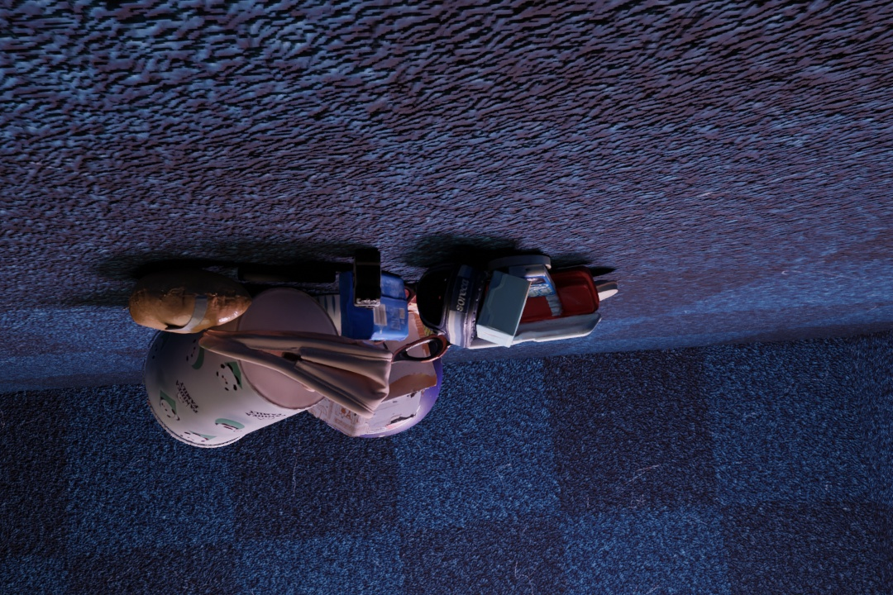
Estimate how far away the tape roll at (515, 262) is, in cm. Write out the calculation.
Edges: (488, 268), (551, 263)
Real size ~ 8.6 cm
Apparent size = sqrt((551 - 488)**2 + (268 - 263)**2) = 63 px
Focal length ~ 760 px
Depth = focal length * real size / apparent size = 760 * 8.6 / 63 = 103.7 cm
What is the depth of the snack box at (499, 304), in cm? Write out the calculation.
Edges: (512, 275), (490, 342)
Real size ~ 9.4 cm
Apparent size = sqrt((512 - 490)**2 + (342 - 275)**2) = 71 px
Depth = focal length * real size / apparent size = 760 * 9.4 / 71 = 100.6 cm
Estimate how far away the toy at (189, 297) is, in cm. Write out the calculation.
Edges: (128, 300), (251, 300)
Real size ~ 15.8 cm
Apparent size = 251 - 128 = 123 px
Depth = focal length * real size / apparent size = 760 * 15.8 / 123 = 97.6 cm
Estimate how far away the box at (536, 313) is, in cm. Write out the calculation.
Edges: (476, 318), (600, 314)
Real size ~ 18.4 cm
Apparent size = sqrt((600 - 476)**2 + (318 - 314)**2) = 124 px
Depth = focal length * real size / apparent size = 760 * 18.4 / 124 = 112.8 cm
